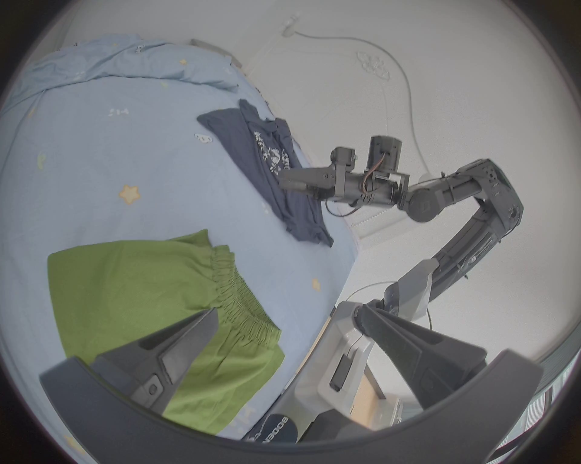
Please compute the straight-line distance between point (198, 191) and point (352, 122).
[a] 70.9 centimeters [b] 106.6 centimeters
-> a
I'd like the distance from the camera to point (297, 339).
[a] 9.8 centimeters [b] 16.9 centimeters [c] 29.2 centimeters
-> c
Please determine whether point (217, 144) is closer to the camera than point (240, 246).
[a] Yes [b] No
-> b
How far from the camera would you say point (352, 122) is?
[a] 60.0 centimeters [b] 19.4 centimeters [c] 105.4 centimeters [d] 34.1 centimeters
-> a
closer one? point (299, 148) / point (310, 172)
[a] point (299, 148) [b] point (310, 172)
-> b
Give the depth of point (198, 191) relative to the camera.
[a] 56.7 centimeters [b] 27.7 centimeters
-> b
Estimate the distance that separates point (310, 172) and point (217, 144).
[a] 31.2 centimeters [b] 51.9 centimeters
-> a
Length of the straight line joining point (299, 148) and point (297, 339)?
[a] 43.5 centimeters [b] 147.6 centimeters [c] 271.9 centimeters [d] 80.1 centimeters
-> d
